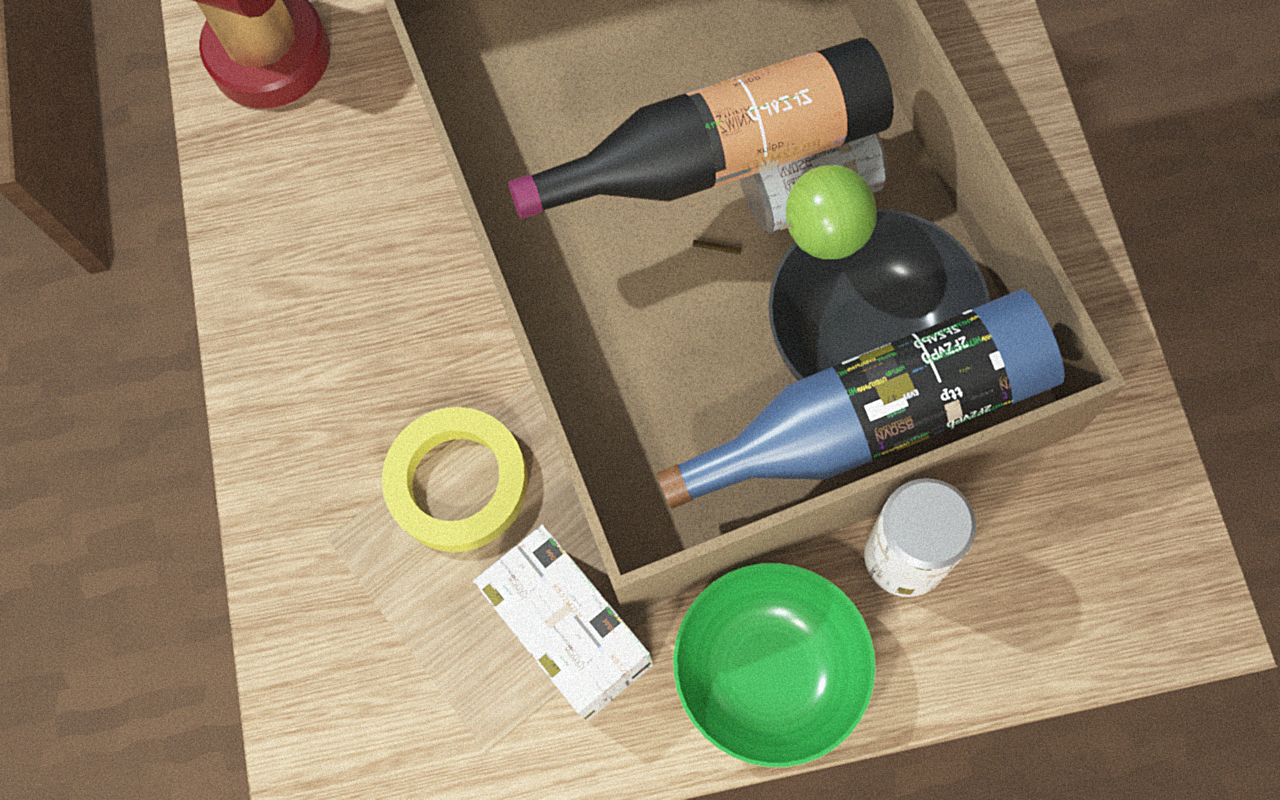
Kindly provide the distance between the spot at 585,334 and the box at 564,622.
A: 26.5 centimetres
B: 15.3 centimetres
A
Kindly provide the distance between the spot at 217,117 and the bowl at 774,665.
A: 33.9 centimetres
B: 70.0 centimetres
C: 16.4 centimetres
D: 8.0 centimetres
B
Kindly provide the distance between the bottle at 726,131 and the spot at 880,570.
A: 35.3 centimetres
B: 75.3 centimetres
A
